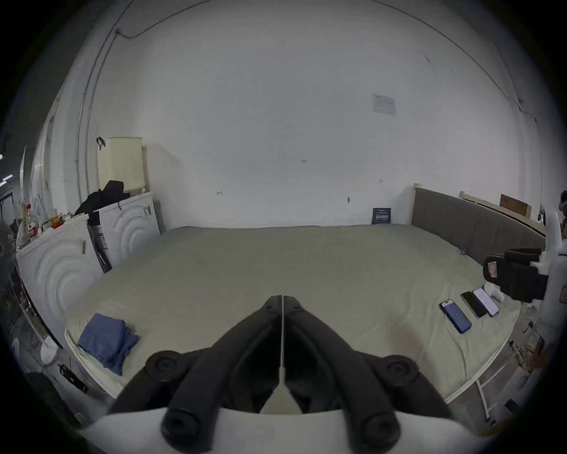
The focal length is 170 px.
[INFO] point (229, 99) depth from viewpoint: 95.9 cm
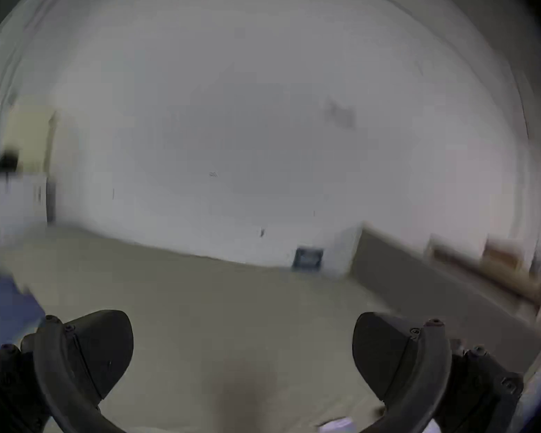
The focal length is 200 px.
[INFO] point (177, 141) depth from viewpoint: 96.2 cm
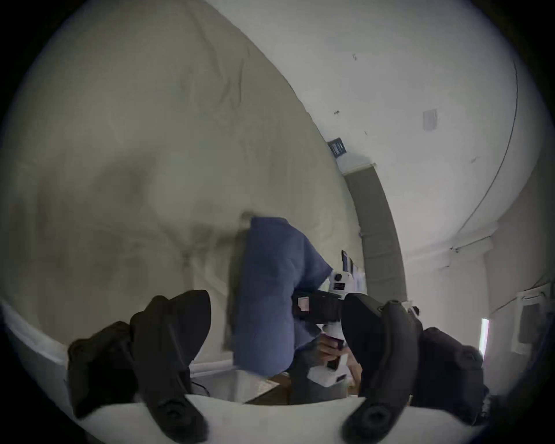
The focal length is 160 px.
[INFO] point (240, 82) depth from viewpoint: 25.7 cm
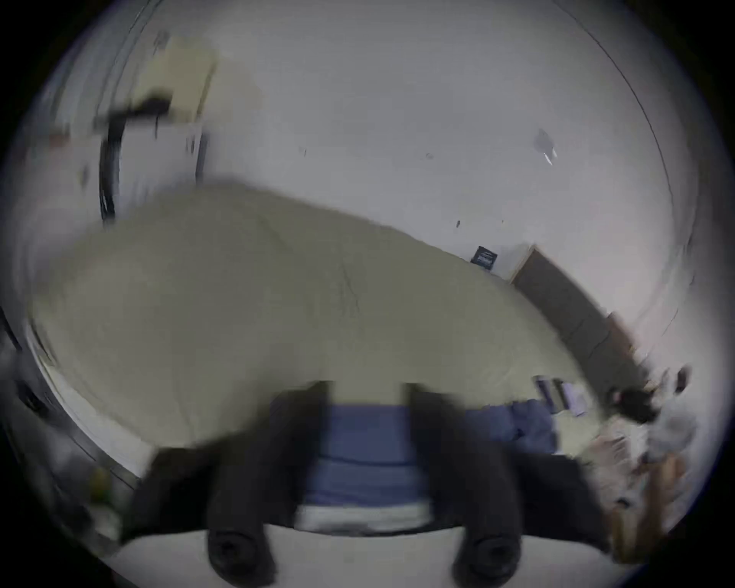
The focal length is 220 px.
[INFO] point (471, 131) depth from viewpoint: 87.5 cm
